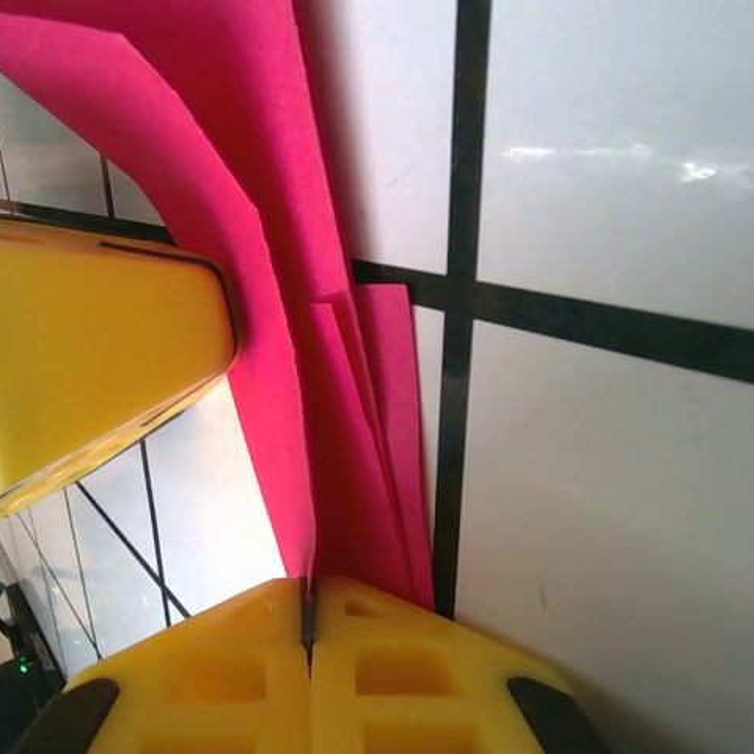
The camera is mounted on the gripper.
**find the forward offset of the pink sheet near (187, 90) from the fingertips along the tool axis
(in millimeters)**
About 24 millimeters.

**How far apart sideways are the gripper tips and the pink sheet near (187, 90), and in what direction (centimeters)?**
Left 1.7 centimeters.

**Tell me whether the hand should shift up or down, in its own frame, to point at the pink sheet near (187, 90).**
Up.

